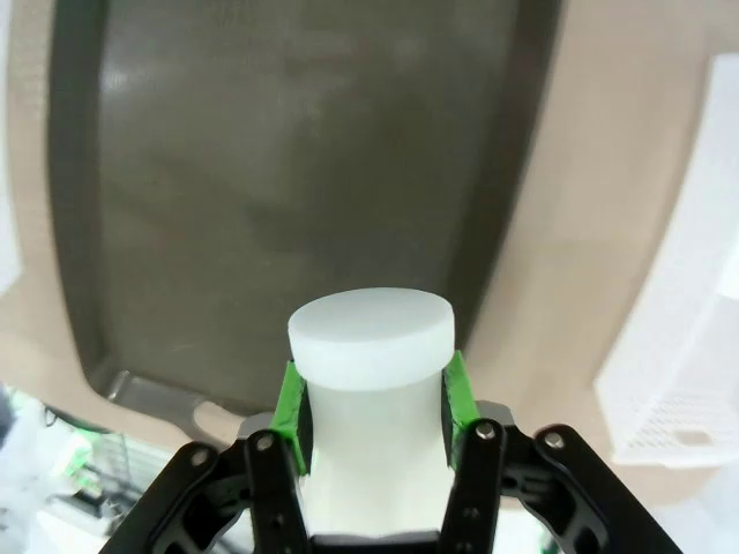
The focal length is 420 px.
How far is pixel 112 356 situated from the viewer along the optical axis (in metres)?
0.305

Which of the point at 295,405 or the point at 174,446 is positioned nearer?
the point at 295,405

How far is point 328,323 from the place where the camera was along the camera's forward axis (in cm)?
13.3

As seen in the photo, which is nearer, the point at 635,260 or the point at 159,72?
the point at 159,72

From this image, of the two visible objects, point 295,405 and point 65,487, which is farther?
point 65,487

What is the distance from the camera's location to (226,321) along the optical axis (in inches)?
11.12

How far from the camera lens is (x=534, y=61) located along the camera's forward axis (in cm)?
19.5

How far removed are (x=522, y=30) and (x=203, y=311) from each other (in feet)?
0.883

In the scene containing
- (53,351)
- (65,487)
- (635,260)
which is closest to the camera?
(635,260)

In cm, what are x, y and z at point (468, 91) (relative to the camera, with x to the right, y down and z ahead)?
(5.2, -10.5, 20.4)

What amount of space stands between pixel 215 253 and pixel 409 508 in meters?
0.197

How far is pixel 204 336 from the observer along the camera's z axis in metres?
0.291

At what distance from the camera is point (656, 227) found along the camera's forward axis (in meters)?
0.235

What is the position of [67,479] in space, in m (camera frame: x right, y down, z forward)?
(-0.524, 0.333, 0.534)

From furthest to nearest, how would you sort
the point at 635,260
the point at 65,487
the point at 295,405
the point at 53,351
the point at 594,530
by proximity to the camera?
the point at 65,487
the point at 53,351
the point at 635,260
the point at 295,405
the point at 594,530

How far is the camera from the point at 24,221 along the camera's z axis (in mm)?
252

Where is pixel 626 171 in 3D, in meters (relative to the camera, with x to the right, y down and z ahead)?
(0.158, -0.072, 0.220)

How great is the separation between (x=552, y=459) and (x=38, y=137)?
0.346m

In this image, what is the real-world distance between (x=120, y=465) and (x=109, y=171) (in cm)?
62.1

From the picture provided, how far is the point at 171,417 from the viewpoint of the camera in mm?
309

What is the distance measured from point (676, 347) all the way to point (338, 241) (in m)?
0.220

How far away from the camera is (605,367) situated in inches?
11.38

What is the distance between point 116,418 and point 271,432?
0.346m
